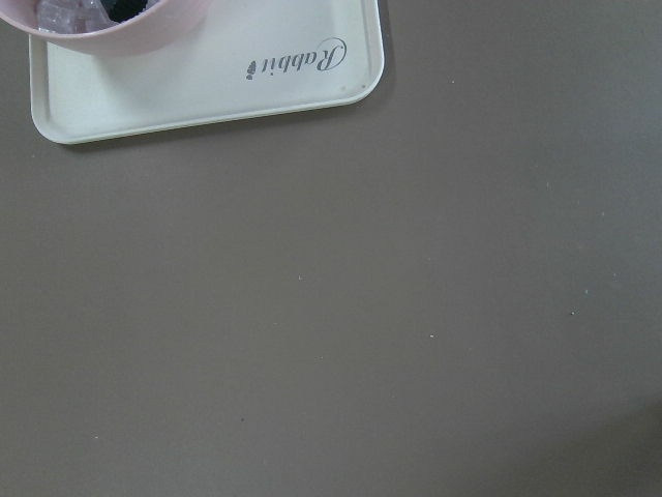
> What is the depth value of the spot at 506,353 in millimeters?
That's 369 millimetres.
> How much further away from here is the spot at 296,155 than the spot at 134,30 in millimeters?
65 millimetres behind.
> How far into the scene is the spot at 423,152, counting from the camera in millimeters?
The spot at 423,152 sits about 390 millimetres away.
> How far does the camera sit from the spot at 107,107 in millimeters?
I'd estimate 415 millimetres.
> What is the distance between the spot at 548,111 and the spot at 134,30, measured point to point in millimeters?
They're about 317 millimetres apart.
